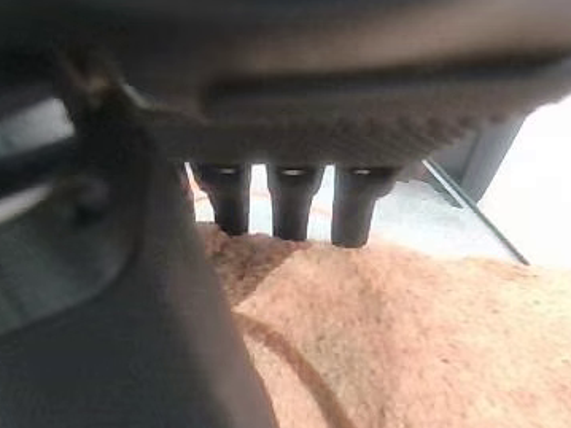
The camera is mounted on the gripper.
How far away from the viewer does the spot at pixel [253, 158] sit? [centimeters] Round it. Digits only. 8
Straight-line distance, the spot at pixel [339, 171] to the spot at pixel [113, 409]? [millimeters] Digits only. 79
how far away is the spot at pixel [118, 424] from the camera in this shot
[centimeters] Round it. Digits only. 6
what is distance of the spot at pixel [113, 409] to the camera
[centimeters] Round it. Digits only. 6
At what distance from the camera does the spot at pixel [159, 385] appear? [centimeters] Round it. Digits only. 6
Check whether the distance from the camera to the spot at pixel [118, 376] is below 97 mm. Yes
